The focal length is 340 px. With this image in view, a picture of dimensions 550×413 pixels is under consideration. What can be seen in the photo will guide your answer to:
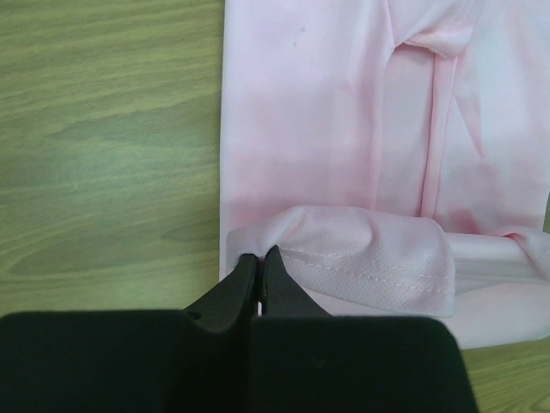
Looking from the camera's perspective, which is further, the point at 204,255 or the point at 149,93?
the point at 204,255

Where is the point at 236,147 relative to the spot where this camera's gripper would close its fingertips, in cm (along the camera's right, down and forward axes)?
(-2.0, -5.6, 6.2)

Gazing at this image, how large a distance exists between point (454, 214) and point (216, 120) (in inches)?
7.04

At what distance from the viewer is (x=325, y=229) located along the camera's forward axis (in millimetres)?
167

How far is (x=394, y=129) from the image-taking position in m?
0.22

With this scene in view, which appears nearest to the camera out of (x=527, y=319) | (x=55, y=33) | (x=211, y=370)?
(x=211, y=370)

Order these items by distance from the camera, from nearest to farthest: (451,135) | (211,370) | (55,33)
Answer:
1. (211,370)
2. (55,33)
3. (451,135)

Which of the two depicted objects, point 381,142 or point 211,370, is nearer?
point 211,370

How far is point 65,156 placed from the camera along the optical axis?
20.1cm

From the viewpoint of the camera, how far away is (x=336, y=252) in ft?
0.54

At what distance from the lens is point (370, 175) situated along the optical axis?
227 millimetres

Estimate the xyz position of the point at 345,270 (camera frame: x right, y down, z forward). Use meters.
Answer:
(0.033, 0.029, 0.164)

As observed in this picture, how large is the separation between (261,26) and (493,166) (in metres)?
0.19

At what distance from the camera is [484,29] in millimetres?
217

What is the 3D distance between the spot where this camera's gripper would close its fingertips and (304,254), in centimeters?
2.3

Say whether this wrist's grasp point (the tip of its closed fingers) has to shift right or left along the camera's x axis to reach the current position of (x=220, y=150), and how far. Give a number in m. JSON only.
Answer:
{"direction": "left", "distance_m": 0.030}

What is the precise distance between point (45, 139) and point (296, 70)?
0.514ft

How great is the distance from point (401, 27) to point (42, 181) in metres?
0.23

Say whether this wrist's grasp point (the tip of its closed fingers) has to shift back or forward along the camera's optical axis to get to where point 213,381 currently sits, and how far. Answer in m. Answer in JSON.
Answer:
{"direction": "back", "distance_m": 0.097}

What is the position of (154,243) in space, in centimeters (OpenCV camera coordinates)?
(-8.0, 2.1, 21.9)

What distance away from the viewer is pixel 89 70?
194 millimetres

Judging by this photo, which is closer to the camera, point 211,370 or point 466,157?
point 211,370

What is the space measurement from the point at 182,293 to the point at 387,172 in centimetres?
16.2

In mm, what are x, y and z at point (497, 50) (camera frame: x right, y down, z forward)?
(146, -107, 222)

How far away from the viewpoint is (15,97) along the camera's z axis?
0.629 feet

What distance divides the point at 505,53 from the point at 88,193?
0.941 feet

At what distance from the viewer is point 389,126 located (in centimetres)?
22.2
